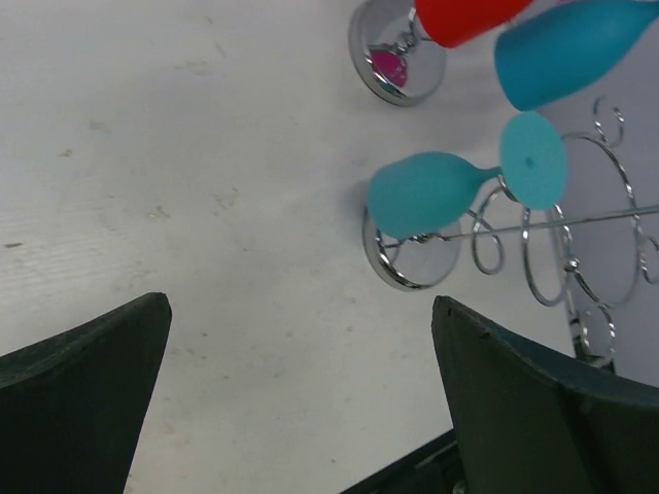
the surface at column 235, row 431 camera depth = 450 millimetres
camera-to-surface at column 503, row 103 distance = 695 millimetres
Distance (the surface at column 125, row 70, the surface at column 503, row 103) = 540 millimetres
